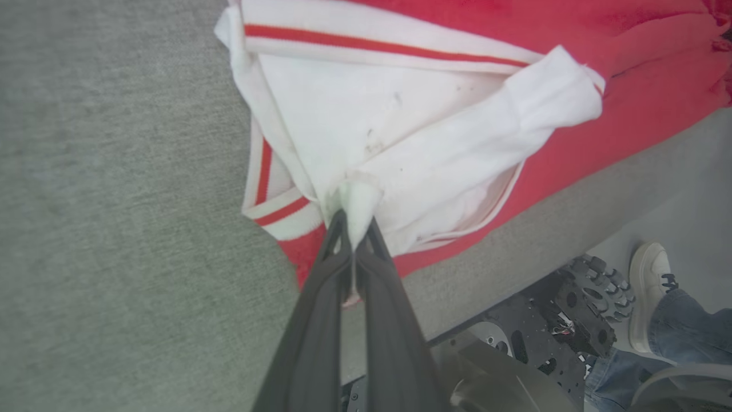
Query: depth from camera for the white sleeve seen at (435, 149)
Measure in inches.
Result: 4.3in.
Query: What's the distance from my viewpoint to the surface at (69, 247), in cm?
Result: 8.9cm.
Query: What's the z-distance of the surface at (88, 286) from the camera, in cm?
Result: 9.2cm.
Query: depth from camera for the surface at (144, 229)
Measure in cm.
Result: 9.7cm.
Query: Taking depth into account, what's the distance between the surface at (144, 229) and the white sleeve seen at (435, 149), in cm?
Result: 11.1cm.
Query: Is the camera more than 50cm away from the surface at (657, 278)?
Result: Yes.
